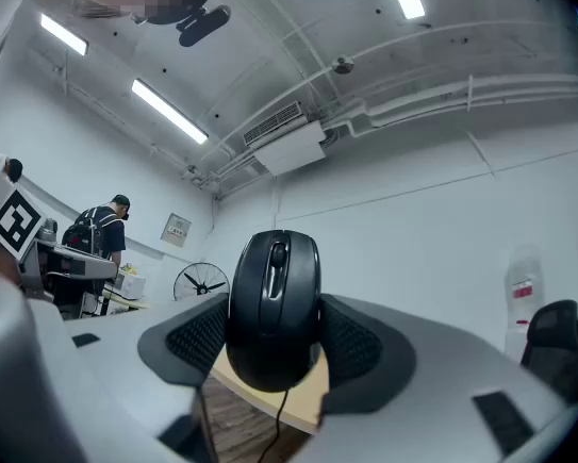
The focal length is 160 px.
> The spot at <134, 146> or the spot at <414, 259>, farther from camera?
spot at <134, 146>
> distance from camera to the spot at <209, 257> (centimeters)?
277
> Depth of the spot at <263, 159> from the viewer (centimeters)?
203
